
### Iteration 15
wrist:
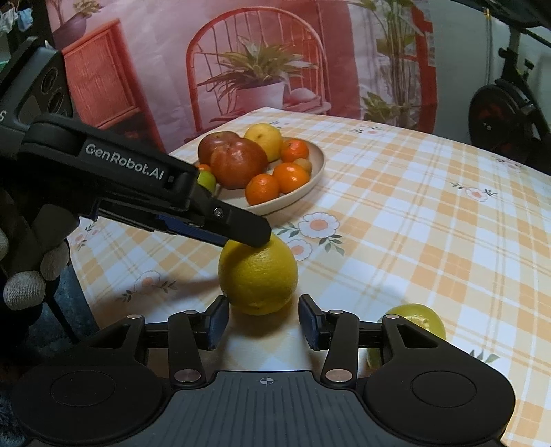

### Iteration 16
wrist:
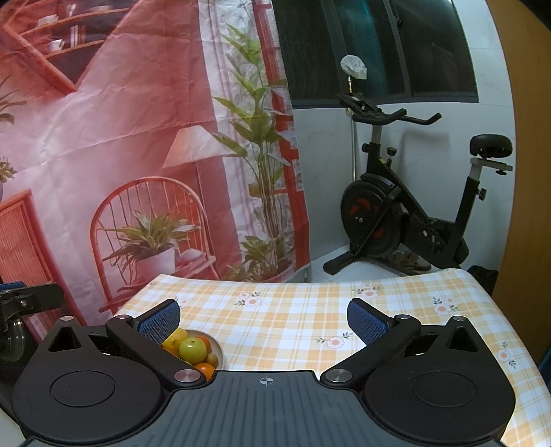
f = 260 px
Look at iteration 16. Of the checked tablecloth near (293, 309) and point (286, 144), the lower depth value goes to the checked tablecloth near (293, 309).
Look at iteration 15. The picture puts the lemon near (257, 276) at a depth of 149 millimeters.
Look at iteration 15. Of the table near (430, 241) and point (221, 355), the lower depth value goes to point (221, 355).
